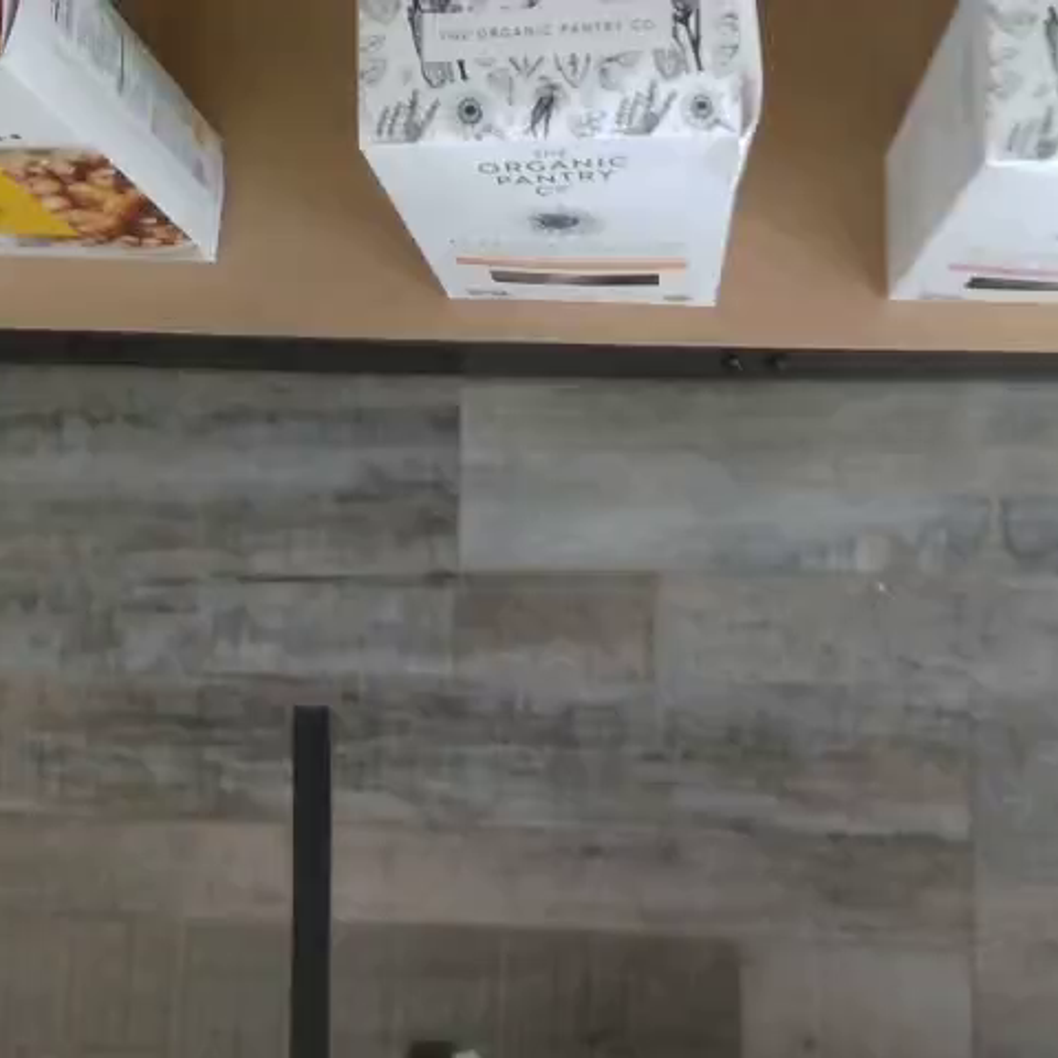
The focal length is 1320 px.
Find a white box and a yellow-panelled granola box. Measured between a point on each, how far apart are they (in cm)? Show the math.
White box: pixel (556, 144), depth ≈ 41.6 cm
Yellow-panelled granola box: pixel (3, 126), depth ≈ 45.2 cm
Difference across the image ≈ 18.8 cm
Depth difference = 45.2 − 41.6 = 3.6 cm
Total distance = √(difference across the image² + depth difference²) = √(18.8² + 3.6²) = 19.1 cm
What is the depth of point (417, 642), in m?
0.65
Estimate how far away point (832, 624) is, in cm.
64.0
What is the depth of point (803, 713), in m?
0.64
